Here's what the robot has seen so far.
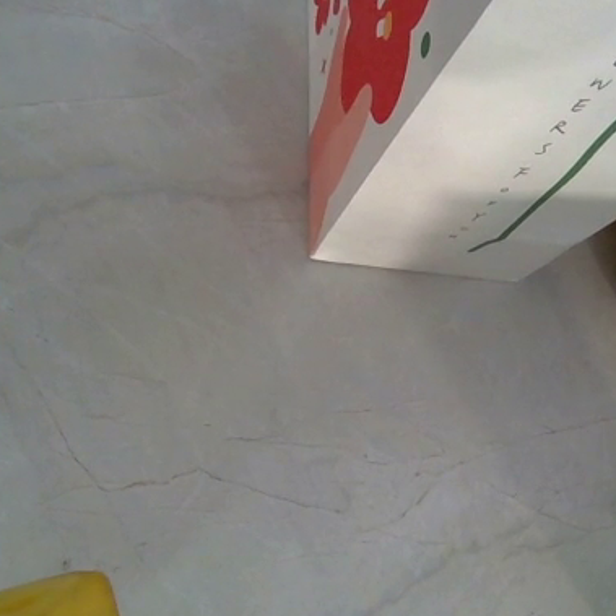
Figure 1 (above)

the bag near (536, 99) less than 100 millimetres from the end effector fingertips nope
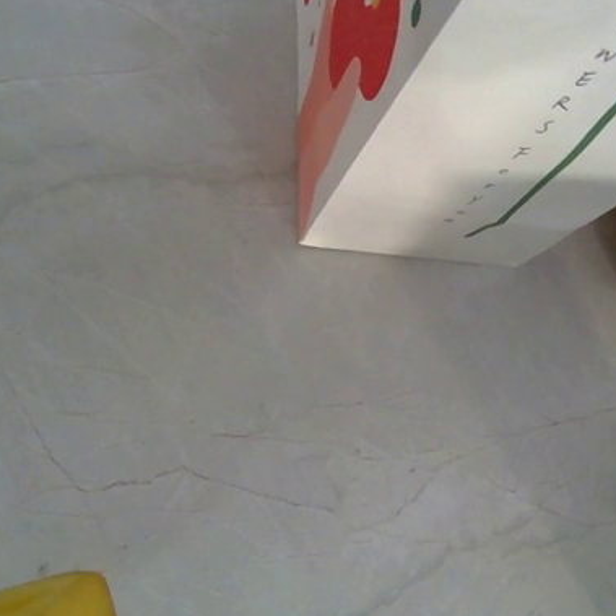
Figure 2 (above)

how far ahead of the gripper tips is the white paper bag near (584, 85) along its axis 123 millimetres
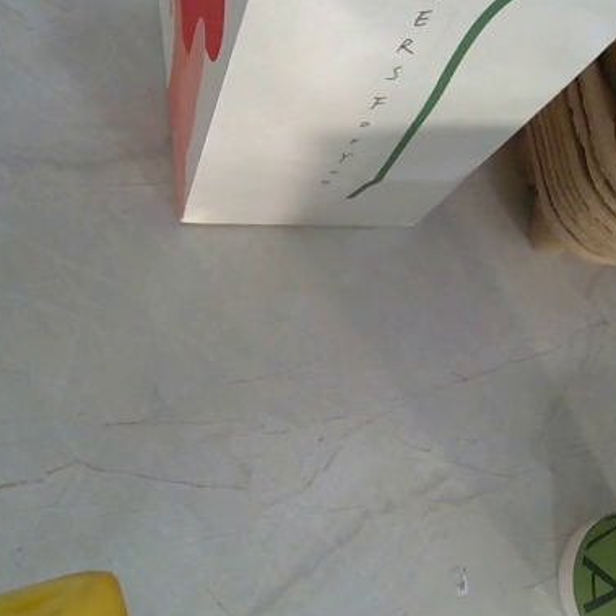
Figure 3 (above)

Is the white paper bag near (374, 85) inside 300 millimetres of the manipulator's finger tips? yep
